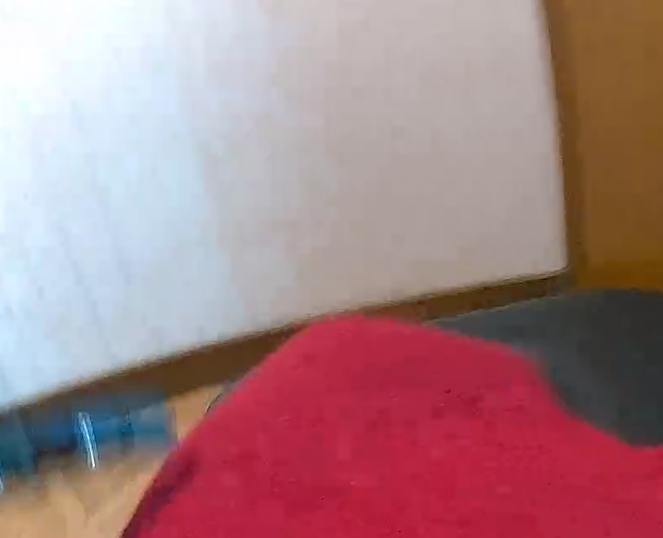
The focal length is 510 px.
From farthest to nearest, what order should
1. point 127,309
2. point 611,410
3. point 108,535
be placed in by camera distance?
point 127,309
point 108,535
point 611,410

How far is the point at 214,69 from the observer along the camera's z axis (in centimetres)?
125.5

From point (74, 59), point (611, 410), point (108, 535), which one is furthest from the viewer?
point (74, 59)

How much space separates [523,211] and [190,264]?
3.040ft

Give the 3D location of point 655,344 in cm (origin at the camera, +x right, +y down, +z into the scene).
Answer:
(30.0, 5.6, 40.9)

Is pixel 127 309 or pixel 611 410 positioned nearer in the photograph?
pixel 611 410

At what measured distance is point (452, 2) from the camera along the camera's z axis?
122.2cm

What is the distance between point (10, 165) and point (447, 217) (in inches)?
48.96

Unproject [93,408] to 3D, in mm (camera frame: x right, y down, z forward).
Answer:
(-774, 390, 1481)

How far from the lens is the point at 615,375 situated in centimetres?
37.9

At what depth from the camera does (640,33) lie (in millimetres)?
855

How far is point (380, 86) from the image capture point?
1287 millimetres

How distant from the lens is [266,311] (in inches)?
56.72

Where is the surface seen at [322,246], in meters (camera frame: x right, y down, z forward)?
(-0.024, -0.063, 1.398)

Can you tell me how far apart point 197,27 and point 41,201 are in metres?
0.615

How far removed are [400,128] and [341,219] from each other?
0.946 feet

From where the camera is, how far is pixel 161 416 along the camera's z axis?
1.395 meters

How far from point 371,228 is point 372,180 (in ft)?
0.434

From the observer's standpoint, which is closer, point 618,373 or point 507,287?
point 618,373

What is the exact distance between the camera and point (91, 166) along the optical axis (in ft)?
4.216

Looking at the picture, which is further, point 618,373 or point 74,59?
point 74,59

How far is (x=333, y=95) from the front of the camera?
1.290m

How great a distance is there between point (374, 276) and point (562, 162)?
62.9 centimetres
